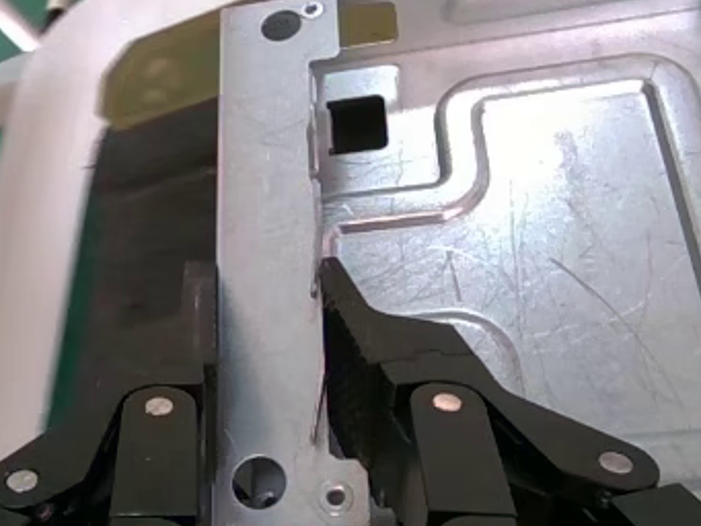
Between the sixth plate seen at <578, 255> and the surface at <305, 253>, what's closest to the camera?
The surface at <305, 253>.

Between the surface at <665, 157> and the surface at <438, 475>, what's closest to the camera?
The surface at <438, 475>.

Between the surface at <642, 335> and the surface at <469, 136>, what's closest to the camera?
The surface at <642, 335>.

